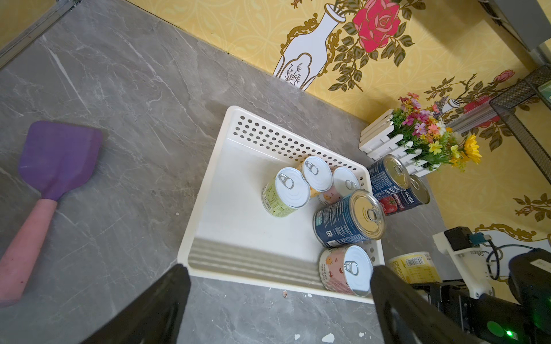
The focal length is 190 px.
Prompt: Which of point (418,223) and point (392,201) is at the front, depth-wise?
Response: point (392,201)

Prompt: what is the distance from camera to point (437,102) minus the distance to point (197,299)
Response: 0.413 m

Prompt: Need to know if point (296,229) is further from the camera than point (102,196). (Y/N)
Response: Y

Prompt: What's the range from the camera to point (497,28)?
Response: 0.482 m

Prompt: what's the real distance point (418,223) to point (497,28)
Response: 0.519 m

